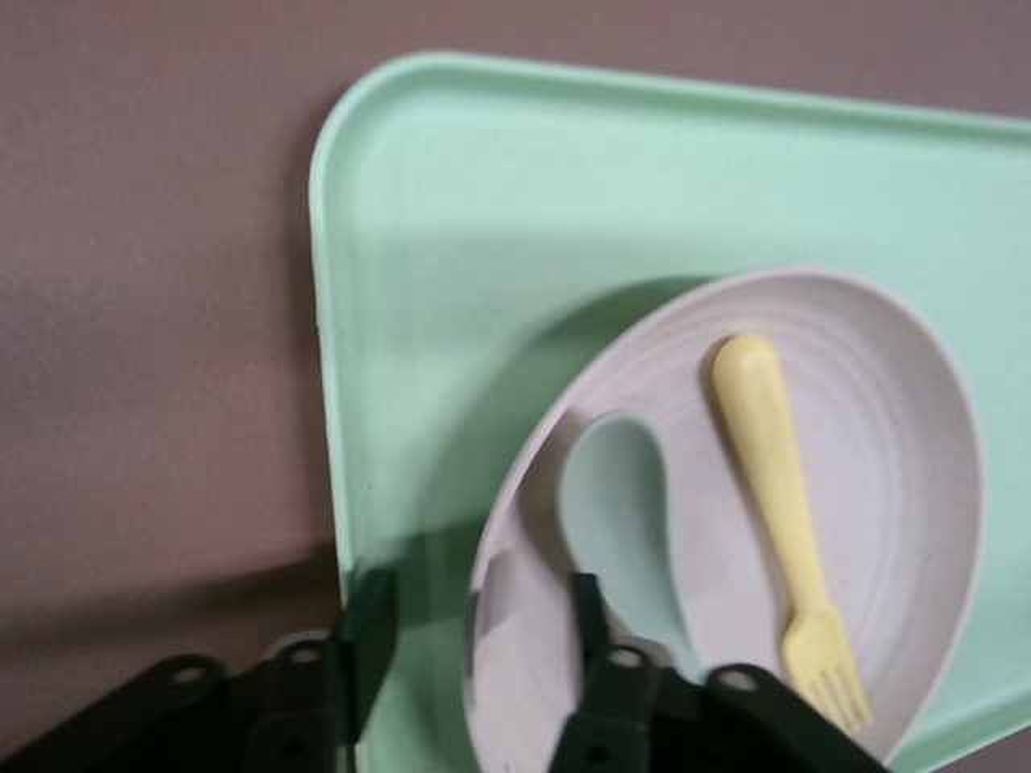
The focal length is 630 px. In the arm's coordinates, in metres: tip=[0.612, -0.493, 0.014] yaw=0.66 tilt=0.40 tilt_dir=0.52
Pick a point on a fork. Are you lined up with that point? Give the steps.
Fork: pixel (749, 387)
Going straight down, the gripper lands at: (481, 629)
Gap right in the image ≈ 0.083 m
Gap up in the image ≈ 0.060 m
Image right, in the arm's axes = (cos(yaw), sin(yaw)) = (cos(0.66), sin(0.66)) = (0.790, 0.613)
Image up, in the arm's axes = (-sin(yaw), cos(yaw)) = (-0.613, 0.790)
Move = gap right × image right + gap up × image up = 0.083 × (0.790, 0.613) + 0.060 × (-0.613, 0.790) = (0.029, 0.098) m
New position = tip + move = (0.612, -0.493) + (0.029, 0.098) = (0.641, -0.395) m
Length of the move = √(0.029² + 0.098²) = 0.102 m
Lined up (within 0.02 m)? 0.102 ≥ 0.02, so no
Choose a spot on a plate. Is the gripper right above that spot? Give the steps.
Plate: pixel (890, 443)
Going straight down, the gripper lands at: (481, 629)
Gap right in the image ≈ 0.159 m
Gap up in the image ≈ 0.032 m
Image right, in the arm's axes = (cos(yaw), sin(yaw)) = (cos(0.66), sin(0.66)) = (0.790, 0.613)
Image up, in the arm's axes = (-sin(yaw), cos(yaw)) = (-0.613, 0.790)
Move = gap right × image right + gap up × image up = 0.159 × (0.790, 0.613) + 0.032 × (-0.613, 0.790) = (0.106, 0.123) m
New position = tip + move = (0.612, -0.493) + (0.106, 0.123) = (0.718, -0.370) m
Length of the move = √(0.106² + 0.123²) = 0.162 m
Lined up (within 0.02 m)? 0.162 ≥ 0.02, so no
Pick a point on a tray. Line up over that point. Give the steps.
Tray: pixel (509, 210)
Going straight down, the gripper lands at: (481, 629)
Gap right in the image ≈ 0.014 m
Gap up in the image ≈ 0.109 m
Image right, in the arm's axes = (cos(yaw), sin(yaw)) = (cos(0.66), sin(0.66)) = (0.790, 0.613)
Image up, in the arm's axes = (-sin(yaw), cos(yaw)) = (-0.613, 0.790)
Move = gap right × image right + gap up × image up = 0.014 × (0.790, 0.613) + 0.109 × (-0.613, 0.790) = (-0.056, 0.095) m
New position = tip + move = (0.612, -0.493) + (-0.056, 0.095) = (0.556, -0.398) m
Length of the move = √((-0.056)² + 0.095²) = 0.110 m
Lined up already (within 0.02 m)? 0.110 ≥ 0.02, so no
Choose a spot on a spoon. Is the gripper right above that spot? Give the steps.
Spoon: pixel (614, 471)
Going straight down, the gripper lands at: (481, 629)
Gap right in the image ≈ 0.039 m
Gap up in the image ≈ 0.038 m
Image right, in the arm's axes = (cos(yaw), sin(yaw)) = (cos(0.66), sin(0.66)) = (0.790, 0.613)
Image up, in the arm's axes = (-sin(yaw), cos(yaw)) = (-0.613, 0.790)
Move = gap right × image right + gap up × image up = 0.039 × (0.790, 0.613) + 0.038 × (-0.613, 0.790) = (0.008, 0.054) m
New position = tip + move = (0.612, -0.493) + (0.008, 0.054) = (0.620, -0.439) m
Length of the move = √(0.008² + 0.054²) = 0.055 m
Lined up (within 0.02 m)? 0.055 ≥ 0.02, so no
